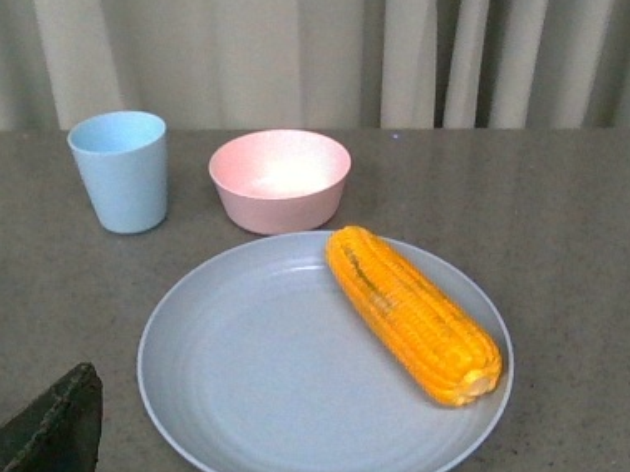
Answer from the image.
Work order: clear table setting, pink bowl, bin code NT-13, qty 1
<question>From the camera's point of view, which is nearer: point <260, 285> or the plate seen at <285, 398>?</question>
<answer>That would be the plate seen at <285, 398>.</answer>
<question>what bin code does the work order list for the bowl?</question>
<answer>NT-13</answer>
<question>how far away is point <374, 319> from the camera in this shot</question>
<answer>Estimated at 41.9 cm.</answer>
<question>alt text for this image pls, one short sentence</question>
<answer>An ear of corn on a grey-blue plate, with a blue cup and a pink bowl behind it.</answer>
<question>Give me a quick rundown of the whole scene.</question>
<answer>A large grey-blue plate sits on a dark speckled tabletop with a yellow-orange ear of corn on its right side. Behind it are a light blue cup on the left and a pink bowl, with a pale curtain in the background. Part of a dark gripper finger shows at the lower left.</answer>
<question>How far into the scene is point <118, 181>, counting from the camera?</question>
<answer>About 51.9 cm from the camera.</answer>
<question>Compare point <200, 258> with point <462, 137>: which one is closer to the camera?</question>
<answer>I'd say point <200, 258>.</answer>
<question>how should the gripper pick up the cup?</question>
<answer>Grip it gently by its outer sides and keep it upright.</answer>
